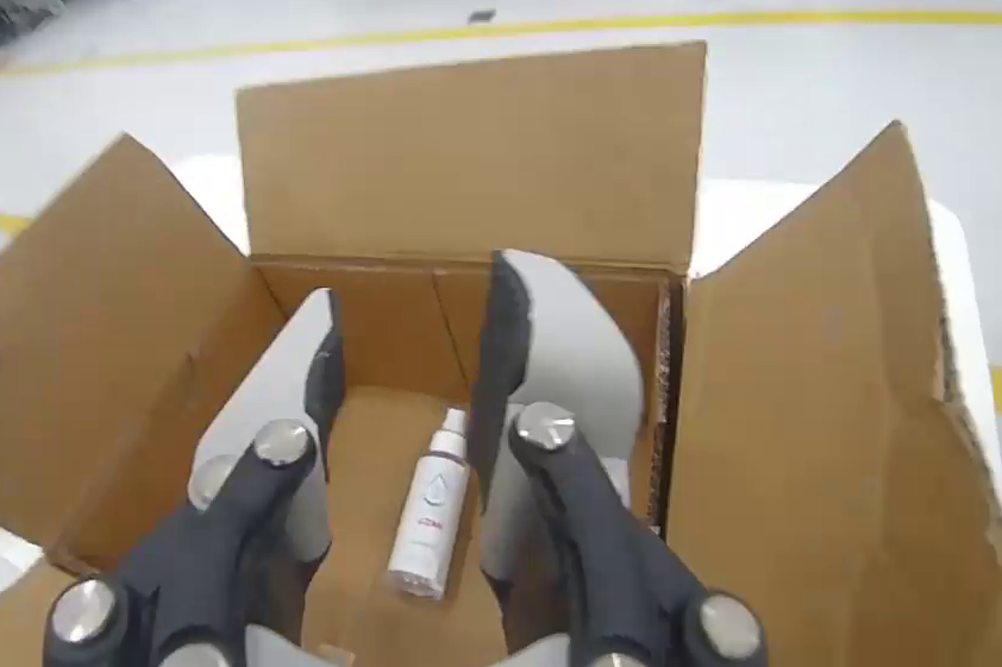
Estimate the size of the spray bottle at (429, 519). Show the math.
Physical span ~ 13.3 cm
Endpoints: (413, 594), (454, 409)
Span in the image = sqrt((454 - 413)**2 + (594 - 409)**2) = 189 px
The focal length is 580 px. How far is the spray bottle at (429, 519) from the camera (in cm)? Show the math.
Distance from the camera = focal length * physical span / span in the image = 580 * 13.3 / 189 = 40.8 cm
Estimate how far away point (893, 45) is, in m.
1.550
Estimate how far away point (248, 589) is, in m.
0.071
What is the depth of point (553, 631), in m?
0.070
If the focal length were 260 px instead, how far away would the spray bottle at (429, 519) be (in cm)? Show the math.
Distance from the camera = focal length * physical span / span in the image = 260 * 13.3 / 189 = 18.3 cm
